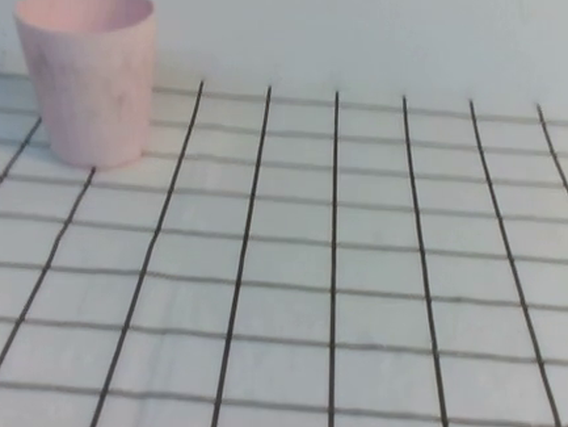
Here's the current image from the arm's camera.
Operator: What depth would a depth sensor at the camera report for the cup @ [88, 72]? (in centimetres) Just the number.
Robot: 42.6
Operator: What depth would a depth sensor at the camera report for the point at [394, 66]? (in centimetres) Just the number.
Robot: 52.5
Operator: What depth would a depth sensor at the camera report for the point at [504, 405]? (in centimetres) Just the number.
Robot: 33.1
